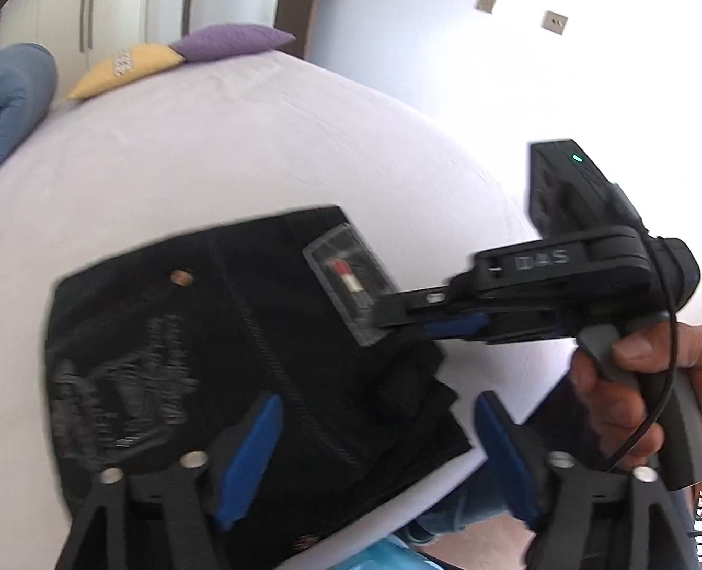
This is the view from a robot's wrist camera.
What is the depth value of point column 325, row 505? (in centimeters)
The depth is 15.7 centimeters.
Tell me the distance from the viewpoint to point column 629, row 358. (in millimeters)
The depth is 108 millimeters.
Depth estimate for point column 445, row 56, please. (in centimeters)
It's about 111.6 centimeters away.
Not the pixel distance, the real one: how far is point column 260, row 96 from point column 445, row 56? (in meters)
They're about 1.004 meters apart.
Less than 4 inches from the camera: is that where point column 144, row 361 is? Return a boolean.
False
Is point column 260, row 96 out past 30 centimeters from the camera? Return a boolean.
True
